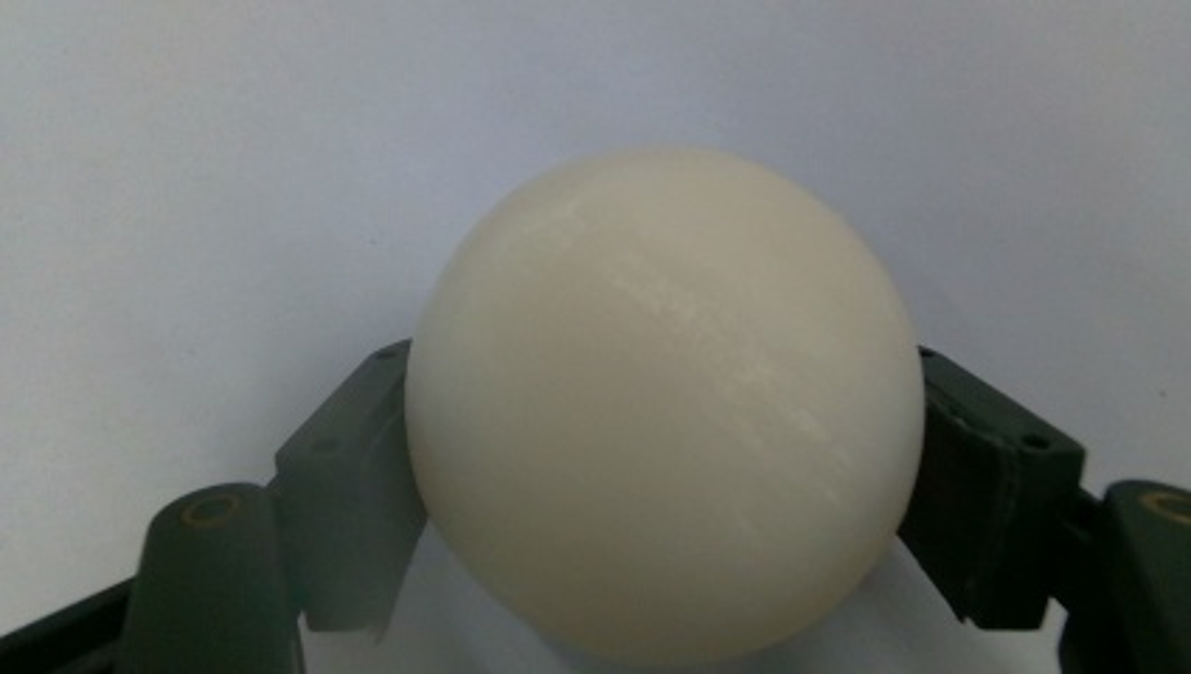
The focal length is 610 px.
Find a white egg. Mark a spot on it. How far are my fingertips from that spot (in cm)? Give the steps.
Where the fingertips would meet: at (642, 372), depth ≈ 11.2 cm
White egg: at (664, 388), depth ≈ 6.3 cm
Ahead = object depth − fingertip depth = 6.3 − 11.2 = -4.9 cm
Right of the fingertips ≈ -0.2 cm
Down from the fingertips ≈ -0.1 cm
Total distance = √(ahead² + right² + down²) = √((-4.9)² + (-0.2)² + (-0.1)²) = 4.9 cm
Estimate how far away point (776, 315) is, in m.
0.065
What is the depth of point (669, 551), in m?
0.063
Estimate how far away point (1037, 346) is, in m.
0.110
